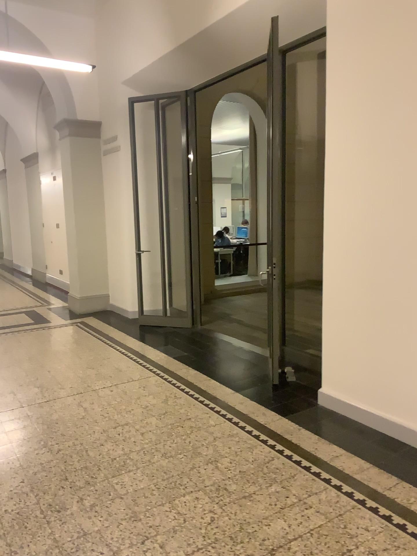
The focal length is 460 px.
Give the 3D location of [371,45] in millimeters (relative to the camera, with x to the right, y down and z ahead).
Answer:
(1086, -1500, 3061)

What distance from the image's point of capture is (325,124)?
134 inches

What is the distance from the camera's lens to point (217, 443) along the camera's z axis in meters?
3.11

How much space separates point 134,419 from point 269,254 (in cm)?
227

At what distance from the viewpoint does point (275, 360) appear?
4.74m

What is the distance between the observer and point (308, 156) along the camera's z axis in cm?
484

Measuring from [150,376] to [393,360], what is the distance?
2.24 meters

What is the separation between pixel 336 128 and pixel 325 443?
7.21 feet

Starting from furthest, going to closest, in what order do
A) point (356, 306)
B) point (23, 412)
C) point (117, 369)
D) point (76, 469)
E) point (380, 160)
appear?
point (117, 369) > point (23, 412) > point (356, 306) > point (380, 160) > point (76, 469)

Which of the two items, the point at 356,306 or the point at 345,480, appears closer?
the point at 345,480

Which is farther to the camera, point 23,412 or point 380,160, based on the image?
point 23,412

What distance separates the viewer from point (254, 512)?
7.84ft

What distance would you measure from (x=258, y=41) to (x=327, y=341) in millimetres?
3006

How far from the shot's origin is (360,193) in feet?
10.7

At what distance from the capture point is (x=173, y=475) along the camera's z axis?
2.72 meters

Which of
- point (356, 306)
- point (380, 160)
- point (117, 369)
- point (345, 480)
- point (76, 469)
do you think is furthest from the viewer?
point (117, 369)

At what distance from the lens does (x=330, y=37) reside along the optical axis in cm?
334

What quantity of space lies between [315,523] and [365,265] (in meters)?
1.73

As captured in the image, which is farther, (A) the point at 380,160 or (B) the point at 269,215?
(B) the point at 269,215

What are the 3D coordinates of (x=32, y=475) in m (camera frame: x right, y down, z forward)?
(-1.05, 1.22, 2.76)

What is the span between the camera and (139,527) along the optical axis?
7.52ft

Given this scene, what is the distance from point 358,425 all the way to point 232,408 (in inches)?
37.3

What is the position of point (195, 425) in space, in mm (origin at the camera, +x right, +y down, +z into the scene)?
(-88, 1120, 3363)
